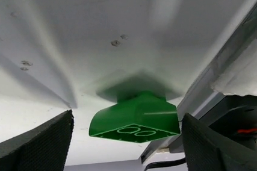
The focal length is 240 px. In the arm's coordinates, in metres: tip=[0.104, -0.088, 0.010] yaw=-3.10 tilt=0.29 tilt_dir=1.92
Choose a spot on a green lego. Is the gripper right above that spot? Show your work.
Green lego: pixel (135, 118)
Where the gripper would land: (125, 116)
Offset right in the image ≈ 0.005 m
Offset up in the image ≈ 0.031 m
Image right, in the arm's axes = (cos(yaw), sin(yaw)) = (cos(-3.10), sin(-3.10)) = (-0.999, -0.042)
Image up, in the arm's axes = (-sin(yaw), cos(yaw)) = (0.042, -0.999)
Move = offset right · image right + offset up · image up = 0.005 · (-0.999, -0.042) + 0.031 · (0.042, -0.999) = (-0.004, -0.031) m
New position = tip + move = (0.104, -0.088) + (-0.004, -0.031) = (0.100, -0.119) m
Distance to move = √((-0.004)² + (-0.031)²) = 0.031 m
Lined up (within 0.02 m)? 0.031 ≥ 0.02, so no
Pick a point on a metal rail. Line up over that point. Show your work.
Metal rail: pixel (201, 90)
Where the gripper would land: (125, 116)
Offset right in the image ≈ 0.048 m
Offset up in the image ≈ 0.009 m
Image right, in the arm's axes = (cos(yaw), sin(yaw)) = (cos(-3.10), sin(-3.10)) = (-0.999, -0.042)
Image up, in the arm's axes = (-sin(yaw), cos(yaw)) = (0.042, -0.999)
Move = offset right · image right + offset up · image up = 0.048 · (-0.999, -0.042) + 0.009 · (0.042, -0.999) = (-0.048, -0.011) m
New position = tip + move = (0.104, -0.088) + (-0.048, -0.011) = (0.056, -0.099) m
Distance to move = √((-0.048)² + (-0.011)²) = 0.049 m
Lined up before moving (within 0.02 m)? 0.049 ≥ 0.02, so no
